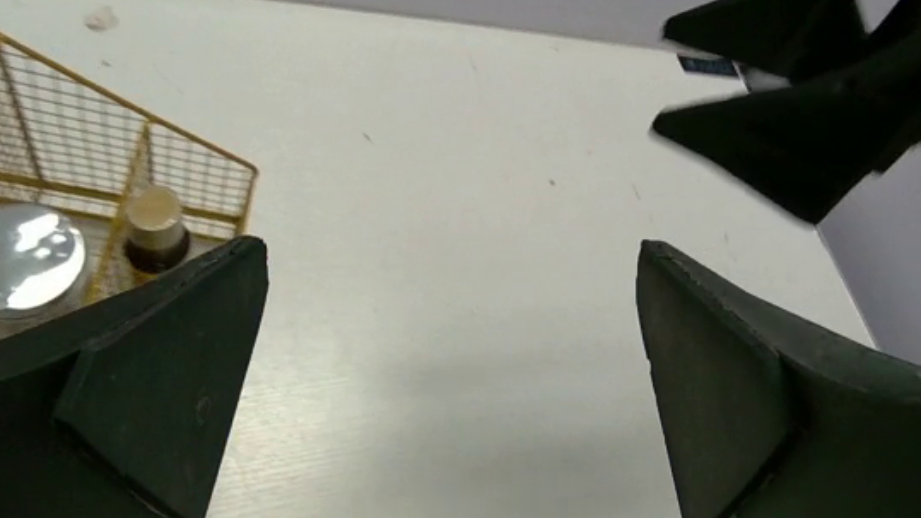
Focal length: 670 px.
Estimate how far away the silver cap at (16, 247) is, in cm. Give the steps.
Actual size ≈ 5.9 cm
Opposite edges: (15, 204), (19, 320)
Apparent size = √((19 − 15)² + (320 − 204)²) = 116 px
Distance from the camera = focal length × actual size ÷ apparent size = 670 × 5.9 ÷ 116 = 34.1 cm
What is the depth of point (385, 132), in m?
0.680
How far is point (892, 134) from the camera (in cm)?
25.5
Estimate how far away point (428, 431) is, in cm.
54.5
